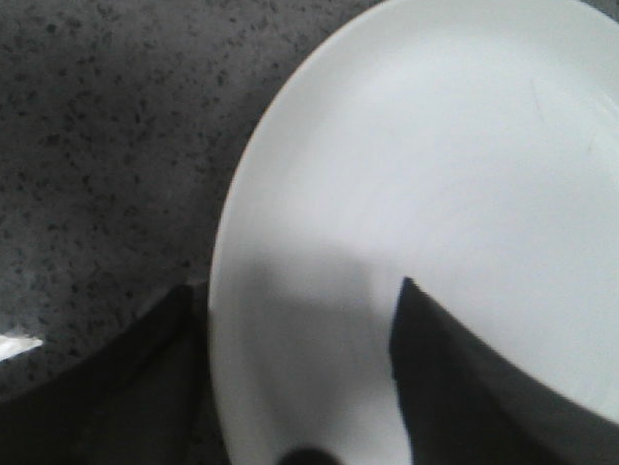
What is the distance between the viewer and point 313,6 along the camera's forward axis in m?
0.150

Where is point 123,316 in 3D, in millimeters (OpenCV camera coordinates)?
(-47, 21, 128)

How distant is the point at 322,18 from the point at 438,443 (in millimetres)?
120

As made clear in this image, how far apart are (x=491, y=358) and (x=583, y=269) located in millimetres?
112

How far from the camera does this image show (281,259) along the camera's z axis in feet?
0.446

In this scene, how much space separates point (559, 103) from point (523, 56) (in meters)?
0.024

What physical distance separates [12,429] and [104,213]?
71mm

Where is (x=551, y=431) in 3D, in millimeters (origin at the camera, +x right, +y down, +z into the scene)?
(32, 26, 67)

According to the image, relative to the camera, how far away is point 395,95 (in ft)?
0.490

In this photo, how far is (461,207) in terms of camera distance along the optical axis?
0.162 metres

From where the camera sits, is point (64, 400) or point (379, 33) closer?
point (64, 400)

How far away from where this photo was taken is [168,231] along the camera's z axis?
0.132m

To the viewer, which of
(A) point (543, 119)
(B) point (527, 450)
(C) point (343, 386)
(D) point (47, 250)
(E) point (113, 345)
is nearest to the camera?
(B) point (527, 450)

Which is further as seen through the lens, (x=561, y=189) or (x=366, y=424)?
(x=561, y=189)

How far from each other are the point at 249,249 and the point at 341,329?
39mm

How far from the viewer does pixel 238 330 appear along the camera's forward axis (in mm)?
127

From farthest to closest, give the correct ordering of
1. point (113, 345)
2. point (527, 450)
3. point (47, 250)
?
point (47, 250) → point (113, 345) → point (527, 450)

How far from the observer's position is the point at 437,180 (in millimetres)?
160

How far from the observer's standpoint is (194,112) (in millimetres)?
136

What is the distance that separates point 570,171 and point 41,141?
0.169m

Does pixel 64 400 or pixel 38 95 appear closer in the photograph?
pixel 64 400

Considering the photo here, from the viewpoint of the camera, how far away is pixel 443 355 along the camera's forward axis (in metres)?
0.094

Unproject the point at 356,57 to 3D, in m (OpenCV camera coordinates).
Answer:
(0.013, -0.047, 0.134)
